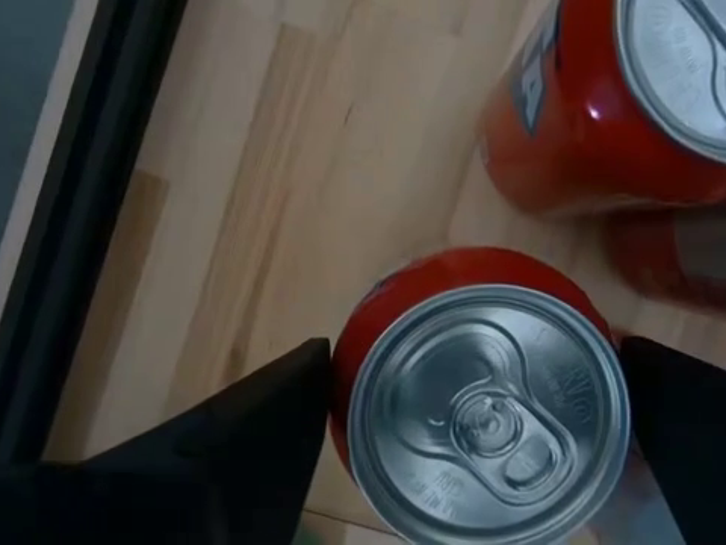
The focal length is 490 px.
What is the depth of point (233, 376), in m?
0.20
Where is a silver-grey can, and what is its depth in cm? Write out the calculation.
Position in the image: (490, 414)
Opposite edges: (348, 414), (628, 414)
Apparent span = 628 - 348 = 280 px
True span ~ 4.9 cm
Depth = focal length * true span / apparent span = 490 * 4.9 / 280 = 8.6 cm
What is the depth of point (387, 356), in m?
0.09
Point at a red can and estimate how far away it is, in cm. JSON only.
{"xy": [636, 120], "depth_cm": 8.6}
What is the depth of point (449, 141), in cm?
19.5
